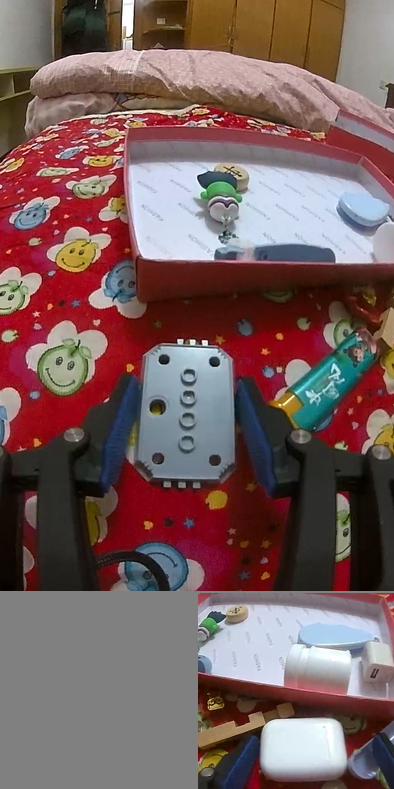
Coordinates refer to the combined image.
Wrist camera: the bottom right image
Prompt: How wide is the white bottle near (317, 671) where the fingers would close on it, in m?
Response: 0.030 meters

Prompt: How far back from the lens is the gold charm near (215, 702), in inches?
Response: 4.8 inches

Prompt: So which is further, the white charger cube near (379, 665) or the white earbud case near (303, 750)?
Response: the white charger cube

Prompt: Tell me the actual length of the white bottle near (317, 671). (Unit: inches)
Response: 1.7 inches

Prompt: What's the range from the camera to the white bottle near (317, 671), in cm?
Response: 11.3 centimeters

